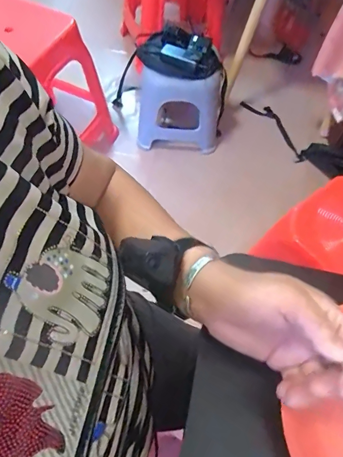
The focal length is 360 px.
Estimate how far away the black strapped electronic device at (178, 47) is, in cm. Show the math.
Edges: (145, 41), (220, 69)
Physical size ≈ 26.4 cm
Size in pixels = √((220 − 145)² + (69 − 41)²) = 80 px
Depth = focal length × physical size ÷ size in pixels = 360 × 26.4 ÷ 80 = 118.8 cm
